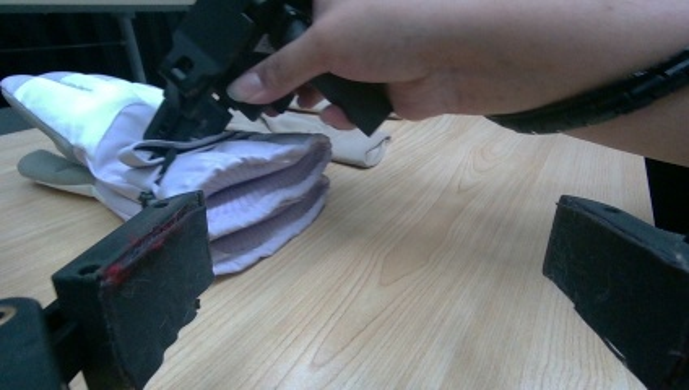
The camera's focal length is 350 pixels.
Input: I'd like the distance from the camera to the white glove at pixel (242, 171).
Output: Roughly 0.200 meters.
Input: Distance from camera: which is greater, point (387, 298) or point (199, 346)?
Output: Point (387, 298) sits farther back.
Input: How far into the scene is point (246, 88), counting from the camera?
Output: Its depth is about 0.189 meters.
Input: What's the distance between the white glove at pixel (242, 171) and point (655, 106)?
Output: Looks like 0.193 meters.
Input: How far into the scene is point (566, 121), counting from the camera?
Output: I'd say 0.153 meters.
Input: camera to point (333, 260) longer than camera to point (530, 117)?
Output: yes
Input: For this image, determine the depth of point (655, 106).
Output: Maybe 0.140 meters.
